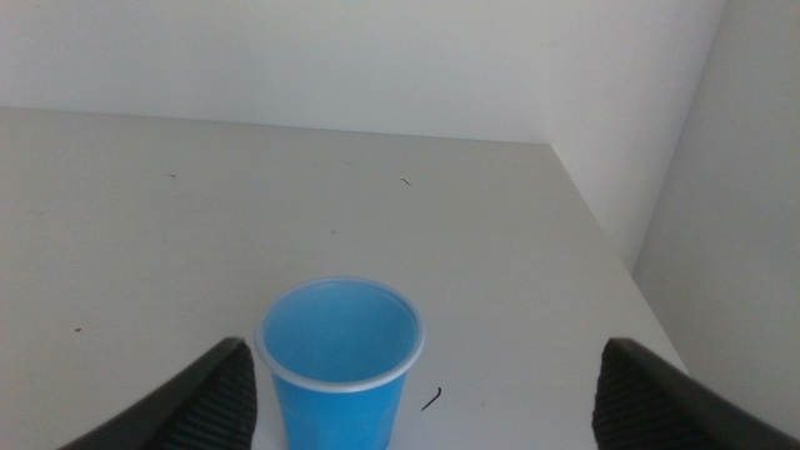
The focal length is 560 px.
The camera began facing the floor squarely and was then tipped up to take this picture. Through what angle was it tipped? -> 59°
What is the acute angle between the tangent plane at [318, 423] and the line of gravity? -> 10°
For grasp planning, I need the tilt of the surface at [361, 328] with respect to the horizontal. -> 84°
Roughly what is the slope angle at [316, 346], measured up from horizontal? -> 84°
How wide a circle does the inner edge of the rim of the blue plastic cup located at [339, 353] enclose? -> 6.3 cm
